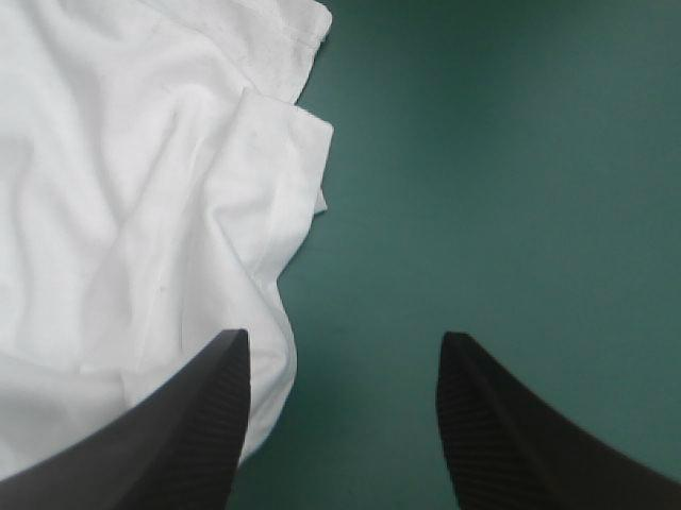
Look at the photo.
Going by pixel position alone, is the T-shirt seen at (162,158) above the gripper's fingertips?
Yes.

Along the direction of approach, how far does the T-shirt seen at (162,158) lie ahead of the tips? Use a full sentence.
The forward offset of the T-shirt from the gripper's fingertips along the gripper's axis is 162 millimetres.

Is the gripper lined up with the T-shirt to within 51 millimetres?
no

